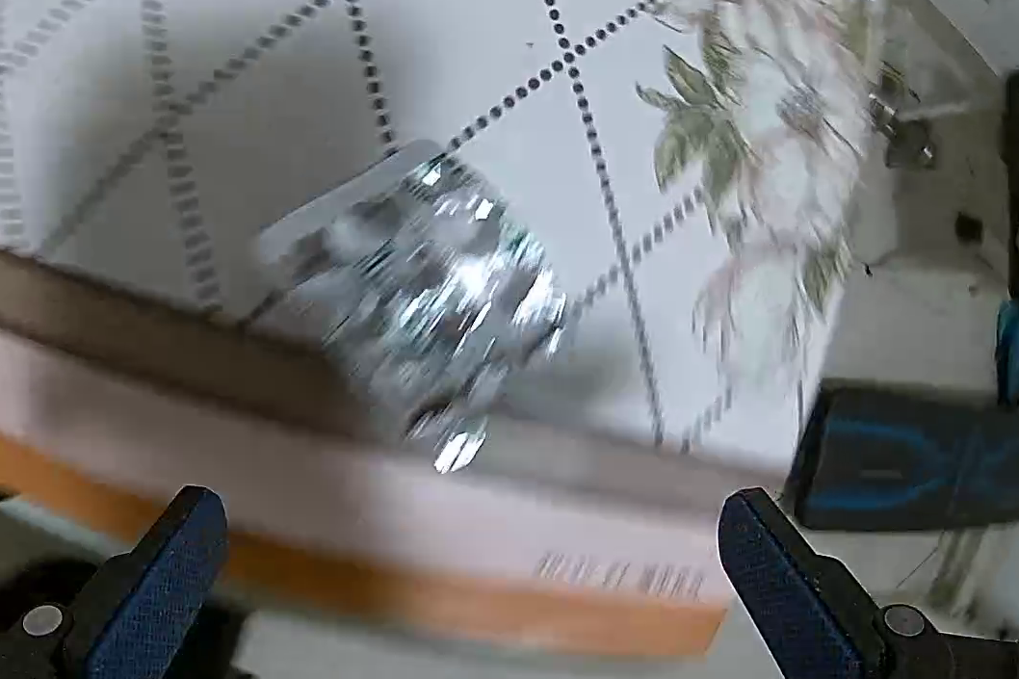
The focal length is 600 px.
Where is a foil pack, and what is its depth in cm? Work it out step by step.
Pixel: (414, 271)
Edges: (342, 186), (504, 387)
Apparent size = √((504 − 342)² + (387 − 186)²) = 258 px
True size ≈ 6.6 cm
Depth = focal length × true size / apparent size = 600 × 6.6 / 258 = 15.3 cm
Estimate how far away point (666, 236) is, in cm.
16.2
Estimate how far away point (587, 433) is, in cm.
16.4
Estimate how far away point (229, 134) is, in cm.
13.8
